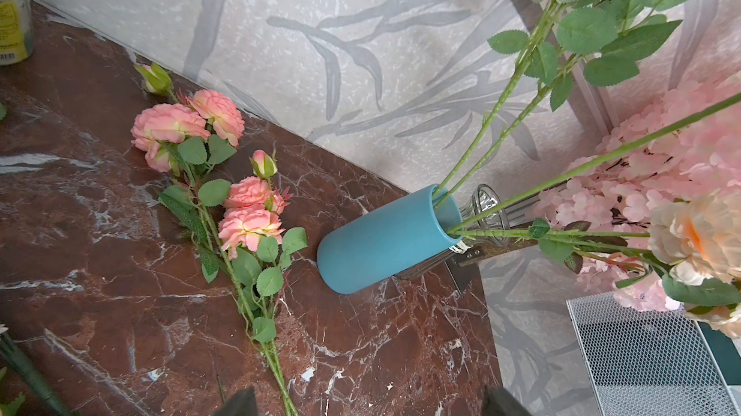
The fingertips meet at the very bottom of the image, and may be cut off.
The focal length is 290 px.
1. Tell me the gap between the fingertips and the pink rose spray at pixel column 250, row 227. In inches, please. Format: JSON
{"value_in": 11.2}
